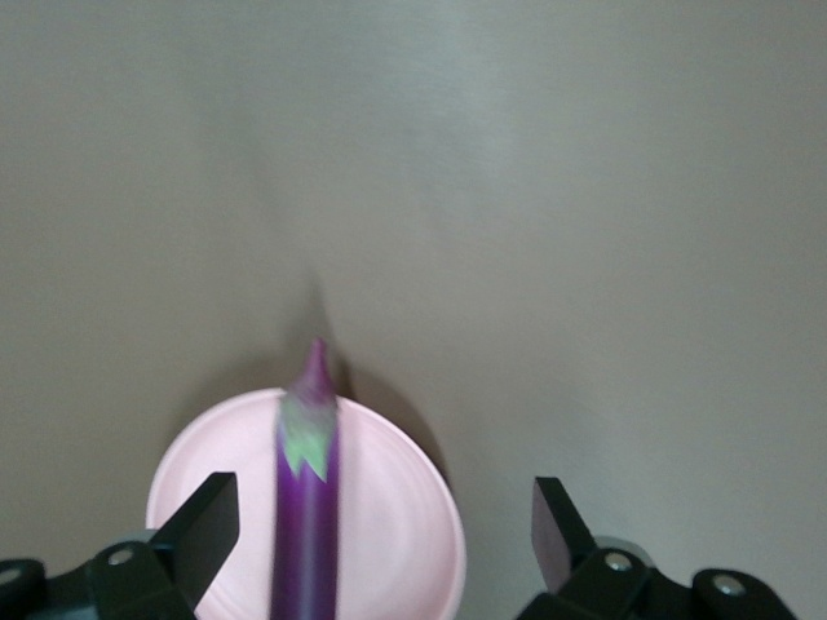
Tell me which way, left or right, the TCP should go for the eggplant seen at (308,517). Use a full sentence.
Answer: From the hand's current position, the eggplant seen at (308,517) is to the left.
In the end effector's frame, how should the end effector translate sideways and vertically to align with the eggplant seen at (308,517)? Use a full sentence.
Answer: The sideways and vertical offset from the gripper's axis to the eggplant seen at (308,517) is 4.7 centimetres left and 5.1 centimetres down.
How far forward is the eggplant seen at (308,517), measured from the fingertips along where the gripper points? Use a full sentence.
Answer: The remaining forward travel before the fingers are even with the eggplant seen at (308,517) is 9.2 centimetres.
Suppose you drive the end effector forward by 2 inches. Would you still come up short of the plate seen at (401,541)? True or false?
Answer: True.
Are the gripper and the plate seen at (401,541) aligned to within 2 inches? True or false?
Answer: False.
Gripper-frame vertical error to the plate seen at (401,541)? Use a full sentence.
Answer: The up/down move of the end effector in its own frame that lines it up with the plate seen at (401,541) is 9.1 centimetres down.
